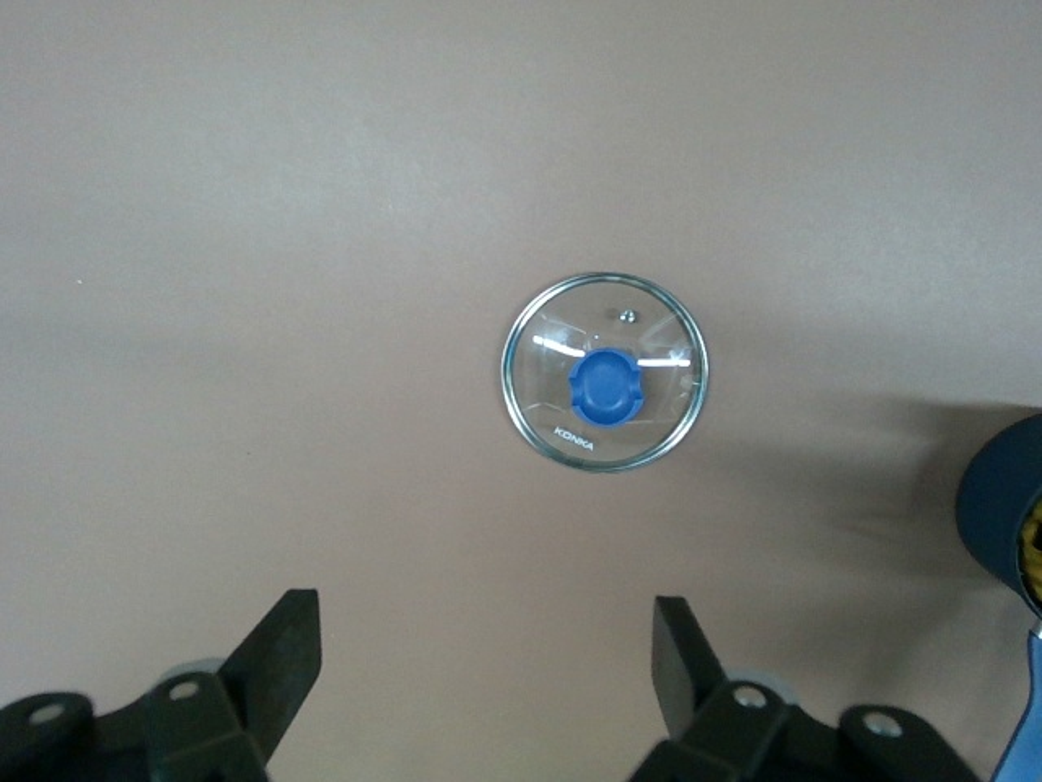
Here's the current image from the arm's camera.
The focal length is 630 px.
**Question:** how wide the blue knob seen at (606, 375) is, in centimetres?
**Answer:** 5.1 cm

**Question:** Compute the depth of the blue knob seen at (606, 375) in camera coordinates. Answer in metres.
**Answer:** 0.487 m

